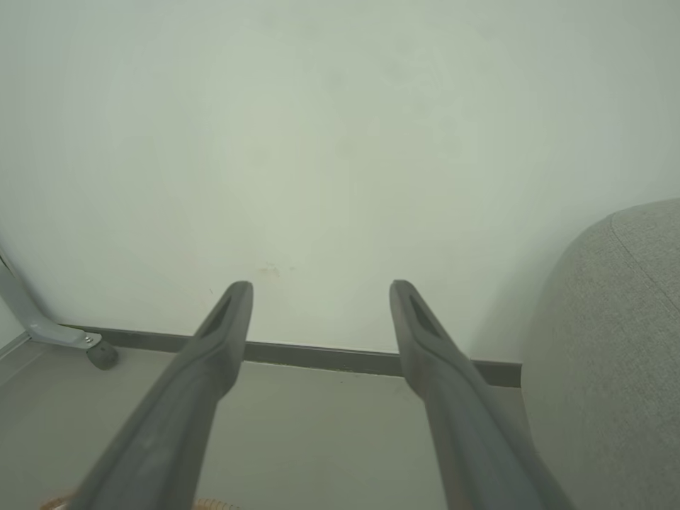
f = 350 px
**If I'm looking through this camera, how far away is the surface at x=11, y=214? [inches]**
The surface at x=11, y=214 sits about 26 inches away.

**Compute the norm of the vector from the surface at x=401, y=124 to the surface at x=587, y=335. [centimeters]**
Straight line: 27 centimeters.

